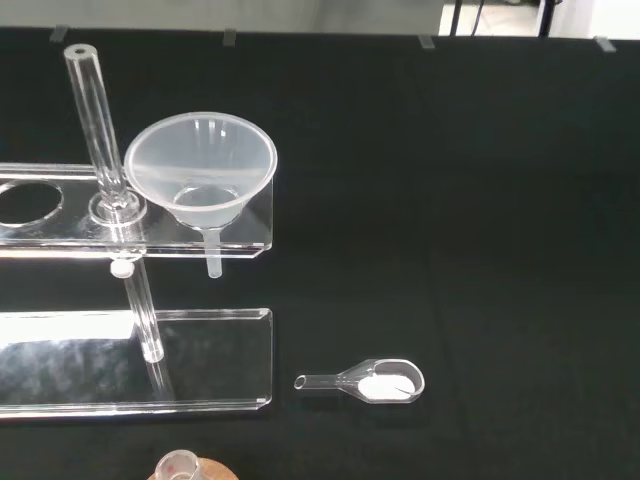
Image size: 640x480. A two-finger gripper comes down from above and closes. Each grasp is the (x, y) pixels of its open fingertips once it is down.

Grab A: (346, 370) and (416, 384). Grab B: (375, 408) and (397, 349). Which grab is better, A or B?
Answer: B

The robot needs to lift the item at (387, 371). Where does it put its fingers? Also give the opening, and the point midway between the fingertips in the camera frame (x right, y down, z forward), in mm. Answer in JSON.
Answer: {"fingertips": [[378, 400], [387, 355]], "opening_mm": 45, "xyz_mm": [51, 115, 513]}

